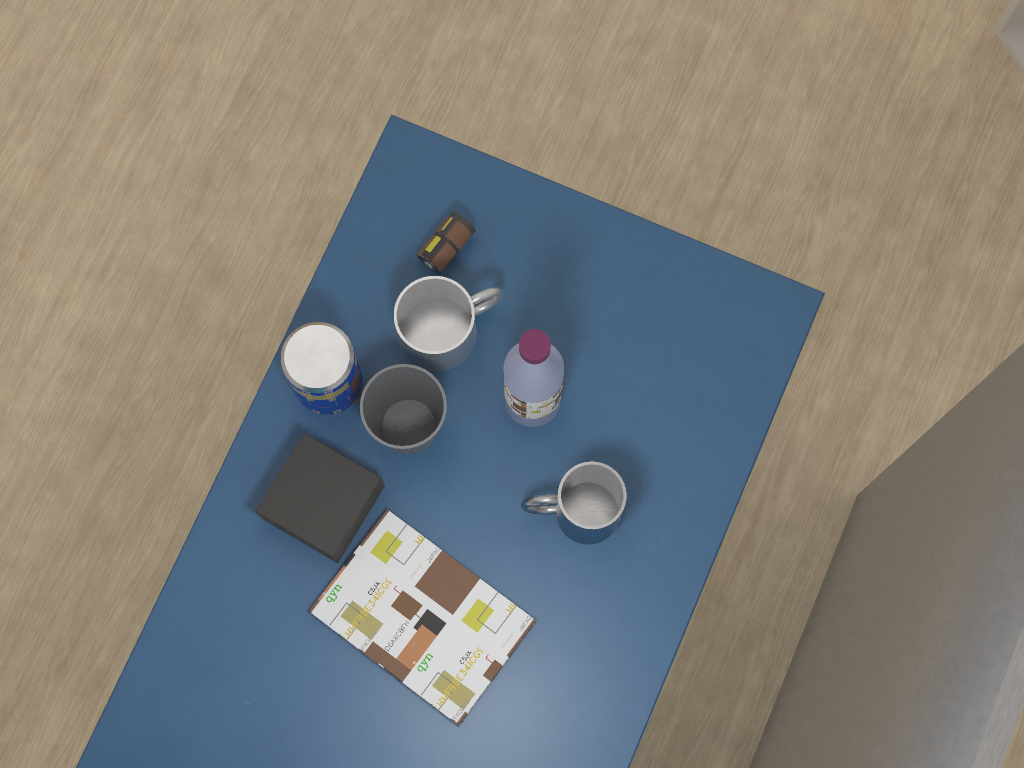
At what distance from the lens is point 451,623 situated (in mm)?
1810

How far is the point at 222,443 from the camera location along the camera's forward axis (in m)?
2.750

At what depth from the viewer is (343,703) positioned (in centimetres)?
181.0

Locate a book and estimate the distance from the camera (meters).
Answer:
(422,617), 1.811 meters

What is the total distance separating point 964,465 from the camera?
73.80 inches

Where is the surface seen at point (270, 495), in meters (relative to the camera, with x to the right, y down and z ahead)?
(-0.247, 0.114, 1.808)

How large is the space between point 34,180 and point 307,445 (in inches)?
48.66

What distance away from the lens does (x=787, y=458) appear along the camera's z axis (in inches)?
107.93

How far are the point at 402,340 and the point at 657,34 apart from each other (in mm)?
1253

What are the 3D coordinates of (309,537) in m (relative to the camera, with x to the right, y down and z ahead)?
(-0.206, 0.156, 1.798)

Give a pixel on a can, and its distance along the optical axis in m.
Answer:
[322, 368], 1.779 m

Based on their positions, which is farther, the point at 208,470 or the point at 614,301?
the point at 208,470

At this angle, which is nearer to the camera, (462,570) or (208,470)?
(462,570)

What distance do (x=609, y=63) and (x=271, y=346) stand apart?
72.0cm

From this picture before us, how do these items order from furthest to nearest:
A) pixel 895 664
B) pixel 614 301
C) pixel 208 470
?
pixel 208 470, pixel 614 301, pixel 895 664

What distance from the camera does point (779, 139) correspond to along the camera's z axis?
2863 mm

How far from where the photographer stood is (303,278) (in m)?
2.811

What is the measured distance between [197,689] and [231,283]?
43.66 inches

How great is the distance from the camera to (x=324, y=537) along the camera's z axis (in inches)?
70.78
